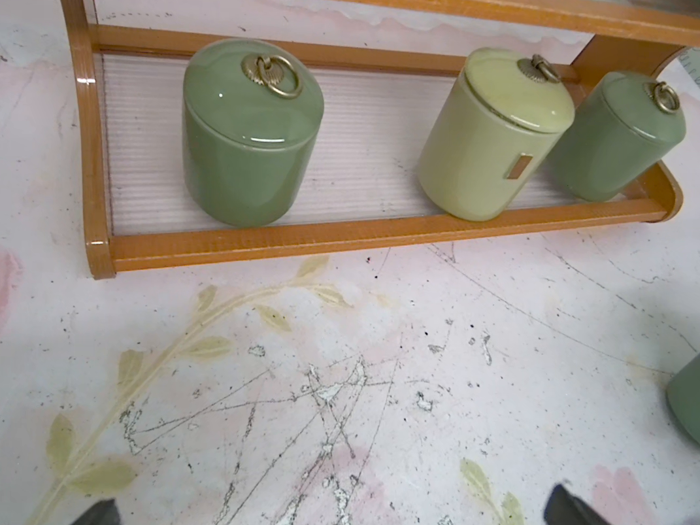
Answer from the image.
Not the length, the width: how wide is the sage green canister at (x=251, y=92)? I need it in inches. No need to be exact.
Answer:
Approximately 3 in.
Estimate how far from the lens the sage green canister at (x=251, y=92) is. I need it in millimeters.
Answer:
Approximately 219 mm.
